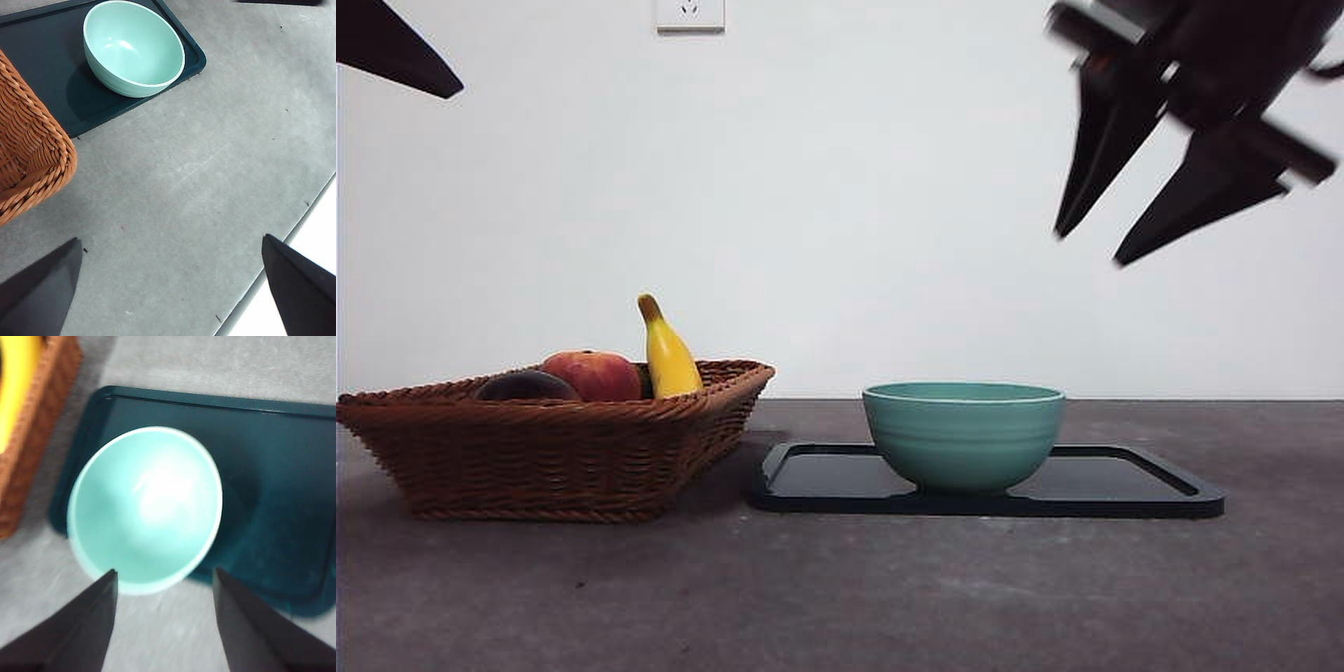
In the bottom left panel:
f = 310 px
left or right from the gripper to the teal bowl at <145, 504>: left
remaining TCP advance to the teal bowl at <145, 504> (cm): 16.0
